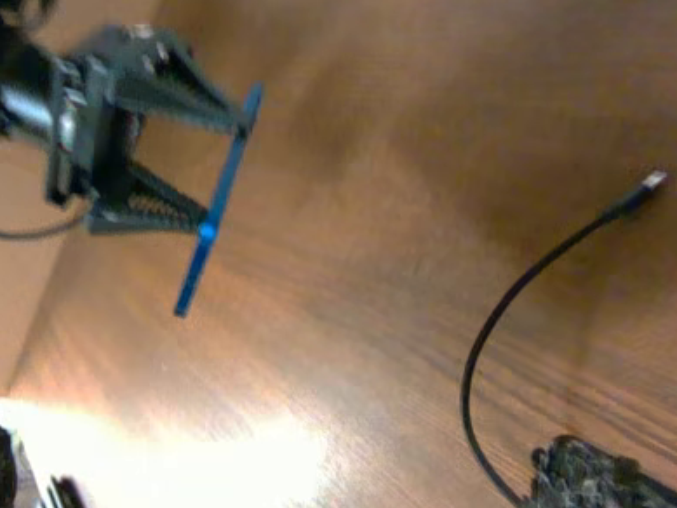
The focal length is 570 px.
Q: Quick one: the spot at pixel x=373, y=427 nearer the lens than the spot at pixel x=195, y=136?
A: Yes
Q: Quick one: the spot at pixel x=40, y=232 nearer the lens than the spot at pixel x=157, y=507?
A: No
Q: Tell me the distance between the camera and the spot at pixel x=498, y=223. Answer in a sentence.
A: From the viewpoint of this photo, the spot at pixel x=498, y=223 is 334 millimetres away.
